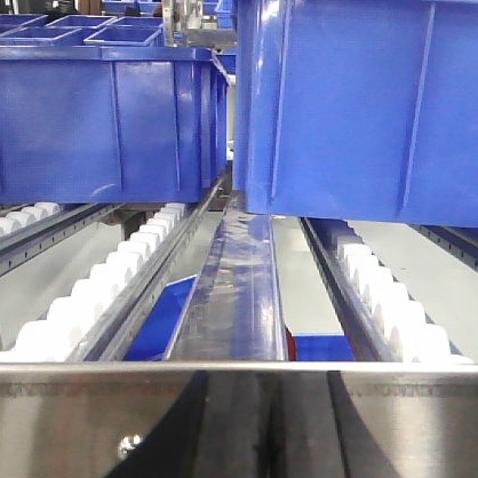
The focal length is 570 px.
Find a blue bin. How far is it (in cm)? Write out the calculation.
Pixel: (96, 124)
Opposite edges: (59, 47), (59, 200)
Span in the image = 200 - 47 = 153 px
Physical span: about 16.5 cm
Distance = focal length * physical span / span in the image = 570 * 16.5 / 153 = 61.5 cm
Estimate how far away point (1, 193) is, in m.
0.643
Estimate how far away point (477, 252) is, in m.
0.515
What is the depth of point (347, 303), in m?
0.370
